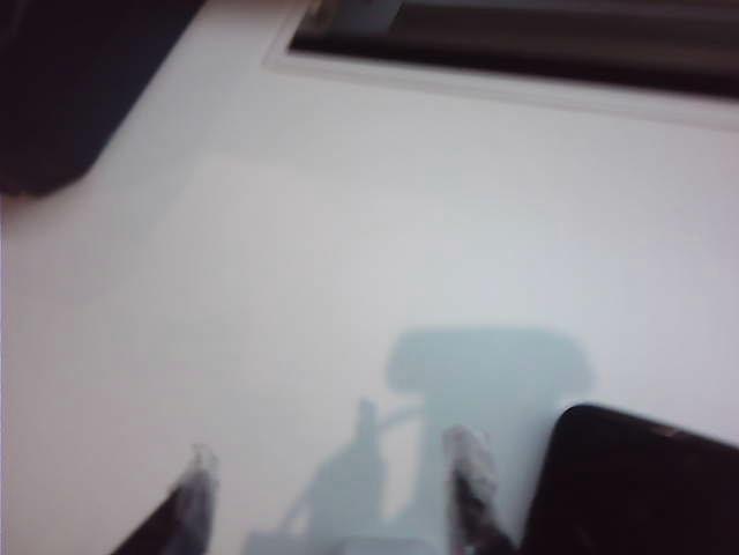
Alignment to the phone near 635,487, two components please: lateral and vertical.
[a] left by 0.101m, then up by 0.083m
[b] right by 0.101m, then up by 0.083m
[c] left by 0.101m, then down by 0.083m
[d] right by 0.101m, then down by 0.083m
d

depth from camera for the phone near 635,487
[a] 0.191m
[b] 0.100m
a

